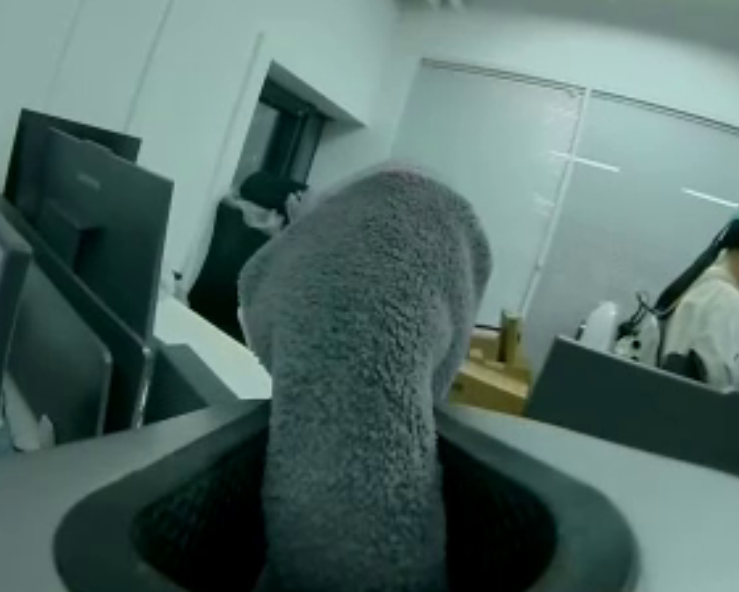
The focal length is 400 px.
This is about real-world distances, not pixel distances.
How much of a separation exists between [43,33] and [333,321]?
4.869 ft

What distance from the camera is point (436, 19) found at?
8.183ft

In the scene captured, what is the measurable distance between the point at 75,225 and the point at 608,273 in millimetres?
2635

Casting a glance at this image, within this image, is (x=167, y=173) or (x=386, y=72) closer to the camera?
(x=167, y=173)

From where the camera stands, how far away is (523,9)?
2238 millimetres

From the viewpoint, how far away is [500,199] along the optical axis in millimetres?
2520

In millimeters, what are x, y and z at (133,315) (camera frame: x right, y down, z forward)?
(-419, 50, 661)

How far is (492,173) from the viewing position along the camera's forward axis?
2.518 m

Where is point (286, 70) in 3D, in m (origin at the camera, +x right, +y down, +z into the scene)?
(-0.443, -1.192, 1.875)

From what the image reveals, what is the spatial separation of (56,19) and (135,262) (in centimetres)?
99.6

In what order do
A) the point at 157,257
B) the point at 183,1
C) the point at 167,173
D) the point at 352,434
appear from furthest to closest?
the point at 167,173 → the point at 183,1 → the point at 157,257 → the point at 352,434

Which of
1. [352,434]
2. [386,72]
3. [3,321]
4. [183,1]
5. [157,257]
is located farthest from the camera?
[386,72]

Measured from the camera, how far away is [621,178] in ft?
7.220

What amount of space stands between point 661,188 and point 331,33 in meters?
2.237

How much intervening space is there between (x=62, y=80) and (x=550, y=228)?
8.608 ft

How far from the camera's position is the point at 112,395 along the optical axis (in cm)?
49.7

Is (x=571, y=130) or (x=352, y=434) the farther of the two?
(x=571, y=130)

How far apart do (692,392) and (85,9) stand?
1.726 metres

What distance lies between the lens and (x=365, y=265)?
0.095 meters

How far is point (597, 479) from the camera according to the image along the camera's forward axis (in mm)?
69

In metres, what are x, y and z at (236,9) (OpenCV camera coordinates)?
(-0.592, -1.246, 1.414)

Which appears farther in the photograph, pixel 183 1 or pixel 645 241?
pixel 645 241

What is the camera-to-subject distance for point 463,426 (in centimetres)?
9.2
